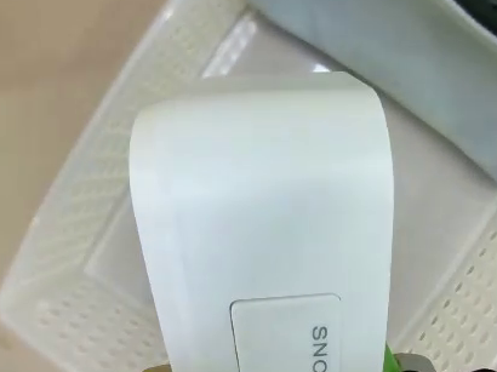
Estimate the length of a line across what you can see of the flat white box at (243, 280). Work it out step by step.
Real span ≈ 4.5 cm
Endpoints: (150, 284), (389, 274)
Span in pixels = √((389 - 150)² + (284 - 274)²) = 239 px
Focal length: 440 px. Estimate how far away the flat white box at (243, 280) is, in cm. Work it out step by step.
Distance = focal length · real span / span in pixels = 440 · 4.5 / 239 = 8.3 cm
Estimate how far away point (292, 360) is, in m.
0.086
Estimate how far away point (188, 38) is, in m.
0.194
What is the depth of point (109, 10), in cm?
23.6
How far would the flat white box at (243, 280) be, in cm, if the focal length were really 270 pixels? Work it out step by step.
Distance = focal length · real span / span in pixels = 270 · 4.5 / 239 = 5.1 cm
